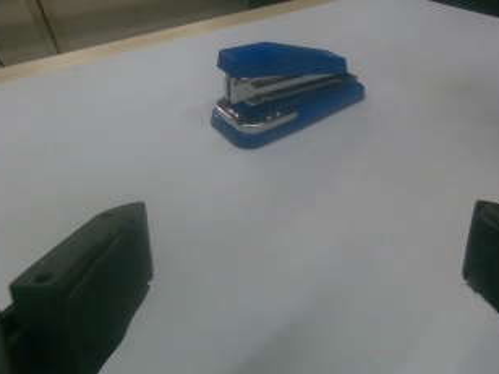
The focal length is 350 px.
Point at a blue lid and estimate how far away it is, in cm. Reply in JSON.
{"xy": [260, 60], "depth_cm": 23.9}
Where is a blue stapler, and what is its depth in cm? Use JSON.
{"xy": [290, 85], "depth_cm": 27.3}
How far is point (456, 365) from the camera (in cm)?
14.7
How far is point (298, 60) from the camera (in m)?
0.26
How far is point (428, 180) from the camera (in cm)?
23.3
